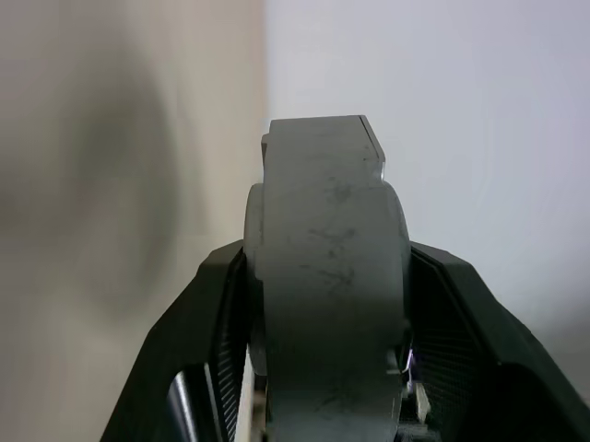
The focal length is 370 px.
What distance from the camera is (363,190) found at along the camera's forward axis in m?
0.086

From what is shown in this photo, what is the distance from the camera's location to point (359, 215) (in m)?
0.082

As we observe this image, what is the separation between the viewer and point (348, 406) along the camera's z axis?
7.6cm

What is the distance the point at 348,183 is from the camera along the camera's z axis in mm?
88

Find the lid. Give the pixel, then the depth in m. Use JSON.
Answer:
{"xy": [328, 277], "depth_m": 0.075}

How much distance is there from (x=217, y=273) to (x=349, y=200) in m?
0.034

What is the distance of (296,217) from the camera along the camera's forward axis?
82 mm

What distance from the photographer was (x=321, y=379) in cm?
7.4

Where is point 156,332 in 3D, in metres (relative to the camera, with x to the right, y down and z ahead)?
(-0.025, 0.020, 0.064)

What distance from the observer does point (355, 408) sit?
76 mm

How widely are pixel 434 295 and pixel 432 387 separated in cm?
2.2

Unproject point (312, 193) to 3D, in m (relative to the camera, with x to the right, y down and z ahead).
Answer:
(0.004, -0.006, 0.086)

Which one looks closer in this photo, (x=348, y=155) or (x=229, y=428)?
(x=229, y=428)

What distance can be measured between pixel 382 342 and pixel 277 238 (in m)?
0.030

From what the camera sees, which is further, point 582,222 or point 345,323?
point 582,222

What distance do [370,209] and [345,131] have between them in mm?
31

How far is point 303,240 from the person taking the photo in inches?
3.10
